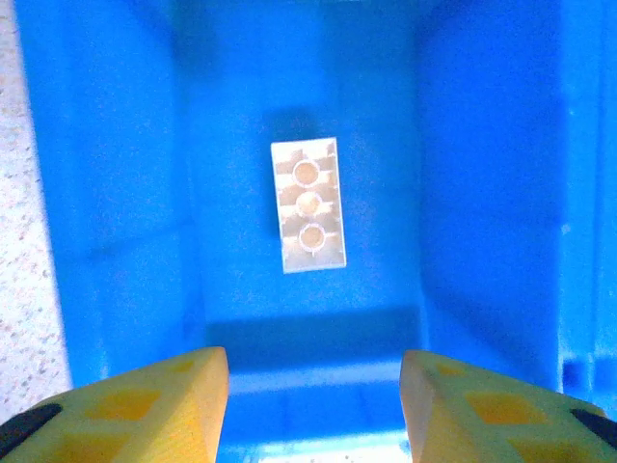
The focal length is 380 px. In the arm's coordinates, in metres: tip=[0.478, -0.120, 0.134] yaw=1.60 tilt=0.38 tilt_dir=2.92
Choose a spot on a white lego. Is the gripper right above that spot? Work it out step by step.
White lego: at (308, 204)
Spot straight below the gripper: (293, 269)
Offset right in the picture ~ 0.006 m
Offset up in the picture ~ 0.038 m
Picture right, in the arm's axes = (cos(yaw), sin(yaw)) = (cos(1.60), sin(1.60)) = (-0.029, 1.000)
Picture up, in the arm's axes = (-sin(yaw), cos(yaw)) = (-1.000, -0.029)
Move = offset right * picture right + offset up * picture up = 0.006 * (-0.029, 1.000) + 0.038 * (-1.000, -0.029) = (-0.038, 0.005) m
New position = tip + move = (0.478, -0.120) + (-0.038, 0.005) = (0.440, -0.115) m
Distance to move = sqrt((-0.038)**2 + 0.005**2) = 0.038 m
Lined up (within 0.02 m)? 0.038 >= 0.02, so no
